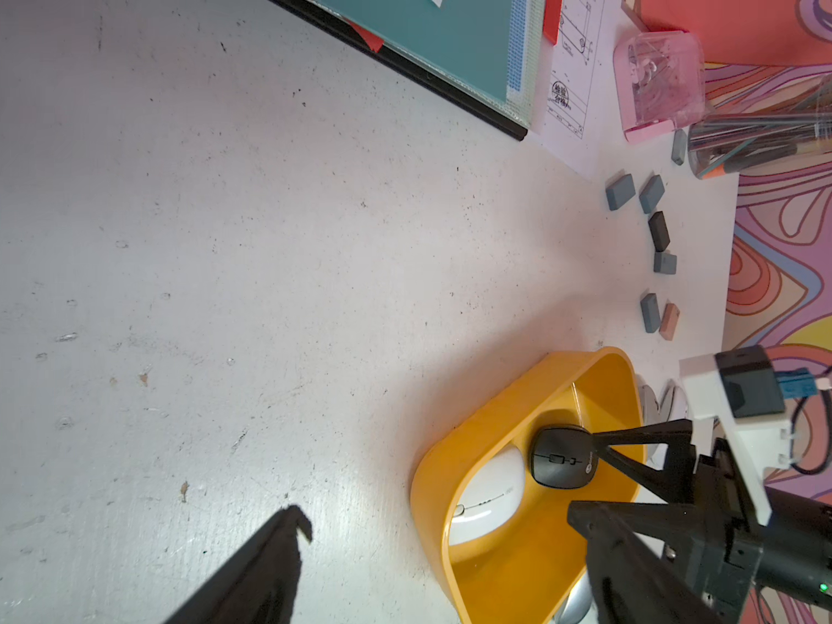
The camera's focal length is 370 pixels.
claw alignment to the drawing sheet seen at (574, 104) - 5.4 inches right / 4.2 inches up
